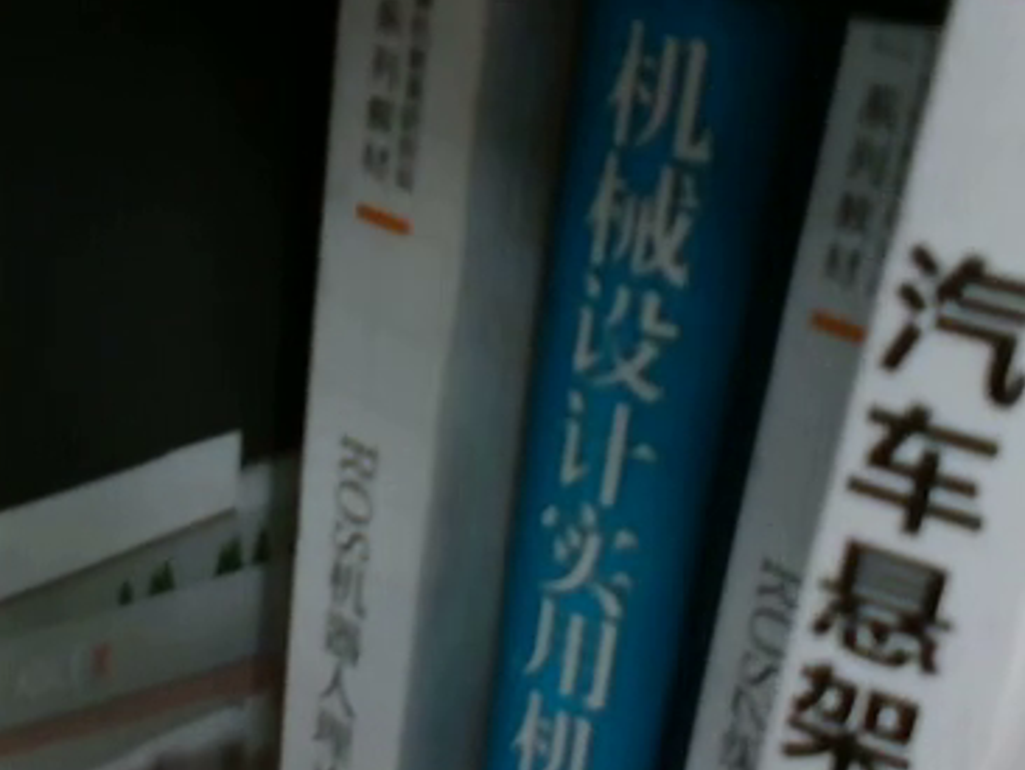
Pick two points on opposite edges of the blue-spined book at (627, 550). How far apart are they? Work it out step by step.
Physical size ≈ 1.8 cm
Opposite edges: (516, 533), (693, 561)
Size in pixels = √((693 - 516)² + (561 - 533)²) = 179 px
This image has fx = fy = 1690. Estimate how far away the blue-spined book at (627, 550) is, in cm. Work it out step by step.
Distance = focal length × physical size / size in pixels = 1690 × 1.8 / 179 = 17.0 cm
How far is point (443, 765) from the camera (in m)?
0.178
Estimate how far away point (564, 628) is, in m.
0.165
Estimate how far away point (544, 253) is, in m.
0.152
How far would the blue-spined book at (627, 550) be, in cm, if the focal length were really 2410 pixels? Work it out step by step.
Distance = focal length × physical size / size in pixels = 2410 × 1.8 / 179 = 24.2 cm
